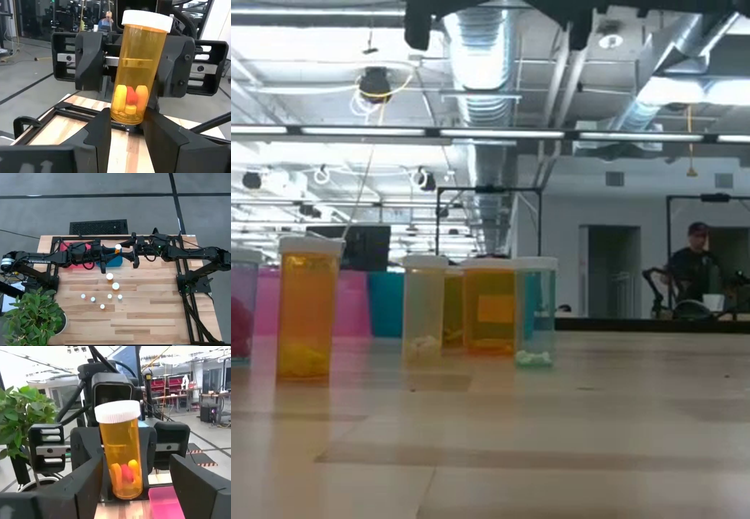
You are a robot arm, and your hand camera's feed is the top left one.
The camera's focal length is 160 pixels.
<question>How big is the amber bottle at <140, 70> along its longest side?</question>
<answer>6.5cm</answer>
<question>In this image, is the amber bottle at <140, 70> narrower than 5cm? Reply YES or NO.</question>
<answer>YES</answer>
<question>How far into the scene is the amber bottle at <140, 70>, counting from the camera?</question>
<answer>8.9cm</answer>
